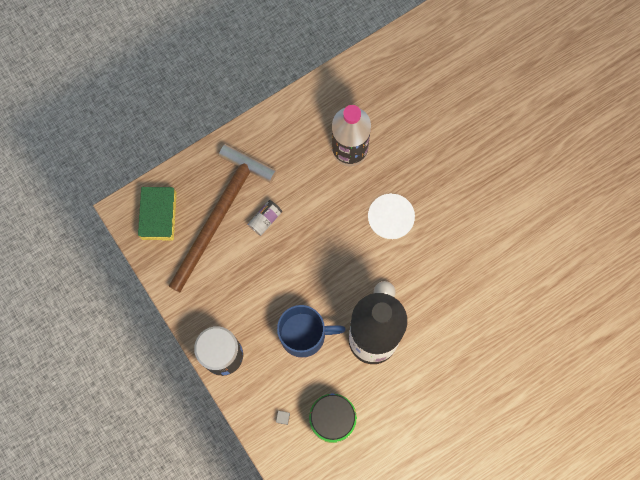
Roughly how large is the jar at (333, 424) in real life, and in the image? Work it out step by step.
True size ≈ 7.9 cm
Edge pixels: (333, 394), (333, 442)
Apparent size = 442 - 394 = 48 px
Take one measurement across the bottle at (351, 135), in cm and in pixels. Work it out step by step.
True size ≈ 6.5 cm
Edge pixels: (332, 135), (369, 135)
Apparent size = 369 - 332 = 37 px
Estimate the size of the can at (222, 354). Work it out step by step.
True size ≈ 8.9 cm
Edge pixels: (201, 333), (236, 368)
Apparent size = sqrt((236 - 201)^2 + (368 - 333)^2) = 49 px
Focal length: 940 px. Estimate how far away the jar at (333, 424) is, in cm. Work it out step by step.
Depth = focal length * true size / apparent size = 940 * 7.9 / 48 = 154.7 cm
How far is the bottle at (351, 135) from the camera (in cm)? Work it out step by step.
Depth = focal length * true size / apparent size = 940 * 6.5 / 37 = 165.1 cm
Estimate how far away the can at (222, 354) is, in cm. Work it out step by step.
Depth = focal length * true size / apparent size = 940 * 8.9 / 49 = 170.7 cm
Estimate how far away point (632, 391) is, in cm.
167.2
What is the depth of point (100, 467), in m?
2.321
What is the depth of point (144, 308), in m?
2.413
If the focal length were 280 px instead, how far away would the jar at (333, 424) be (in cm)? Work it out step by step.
Depth = focal length * true size / apparent size = 280 * 7.9 / 48 = 46.1 cm
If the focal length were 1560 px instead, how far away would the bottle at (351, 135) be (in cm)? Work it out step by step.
Depth = focal length * true size / apparent size = 1560 * 6.5 / 37 = 274.1 cm
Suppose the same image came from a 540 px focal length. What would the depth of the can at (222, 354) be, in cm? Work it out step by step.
Depth = focal length * true size / apparent size = 540 * 8.9 / 49 = 98.1 cm
